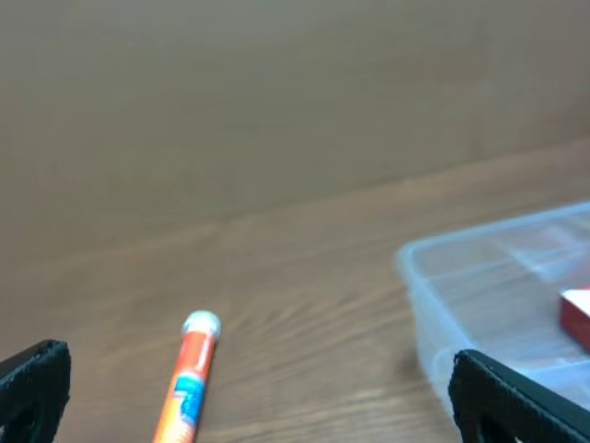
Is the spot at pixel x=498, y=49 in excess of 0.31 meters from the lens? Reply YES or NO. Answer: YES.
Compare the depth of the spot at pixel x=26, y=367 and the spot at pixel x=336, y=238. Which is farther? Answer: Farther: the spot at pixel x=336, y=238
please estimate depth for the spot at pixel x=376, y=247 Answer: 0.485 meters, roughly.
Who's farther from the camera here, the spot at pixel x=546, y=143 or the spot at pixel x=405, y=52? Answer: I think the spot at pixel x=546, y=143.
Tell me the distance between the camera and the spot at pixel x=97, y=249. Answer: Around 0.606 meters.
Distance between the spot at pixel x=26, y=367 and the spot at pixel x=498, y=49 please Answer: roughly 0.679 meters
